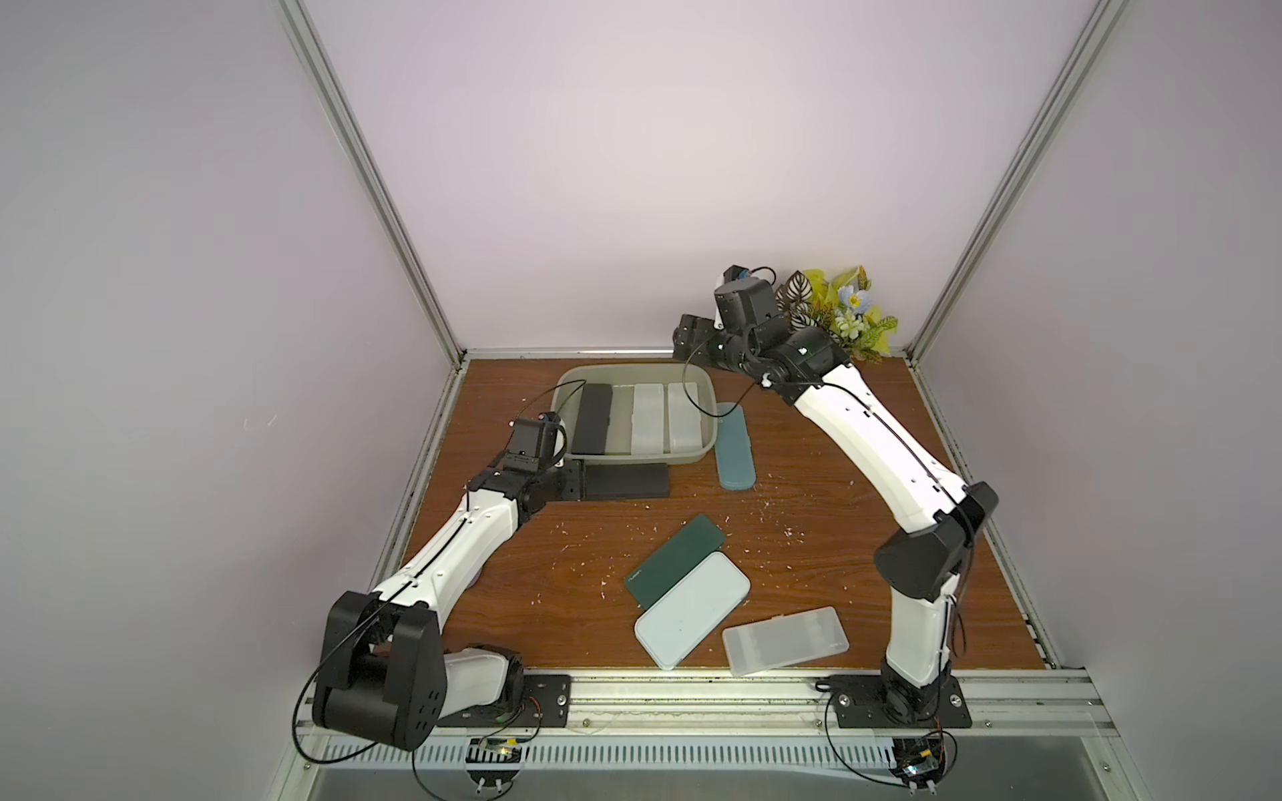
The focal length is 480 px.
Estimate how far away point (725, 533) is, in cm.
92.0
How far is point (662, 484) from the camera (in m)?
0.98
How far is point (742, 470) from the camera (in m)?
1.00
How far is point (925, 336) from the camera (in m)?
1.19
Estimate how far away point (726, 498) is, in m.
0.98
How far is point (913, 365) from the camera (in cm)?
125.3
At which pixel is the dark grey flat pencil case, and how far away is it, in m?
(646, 479), 0.990 m
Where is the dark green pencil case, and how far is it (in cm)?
(690, 548), 89.8 cm
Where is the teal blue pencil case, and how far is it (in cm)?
(734, 446), 104.4 cm
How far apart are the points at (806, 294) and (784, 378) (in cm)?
50.1
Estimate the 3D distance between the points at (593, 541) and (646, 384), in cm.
38.0
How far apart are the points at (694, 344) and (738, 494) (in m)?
0.42
